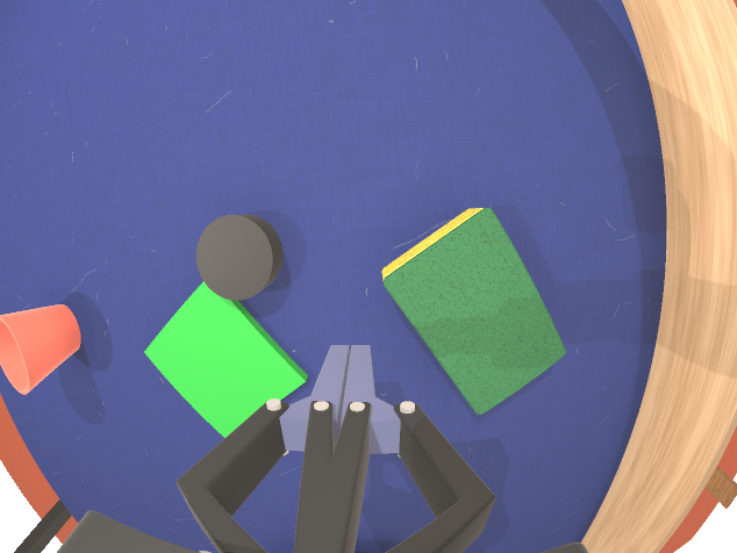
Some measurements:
What depth does the camera see the cup at pixel (35, 342) at?
15.1 cm
Taking depth into account, what's the distance between the cup at pixel (35, 342) and the tile at pixel (222, 360)?
17.1 cm
Kindly provide the distance between the sponge at pixel (476, 308) and the cylinder at pixel (238, 256).
13.6 cm
Depth reading at the cylinder at pixel (238, 256)?
17.4 cm
Is the tile at pixel (222, 360) nearer to the camera than the sponge at pixel (476, 308), or the other way round?
The sponge
Guess how far the spot at pixel (580, 353) is from the lens.
20.7 cm
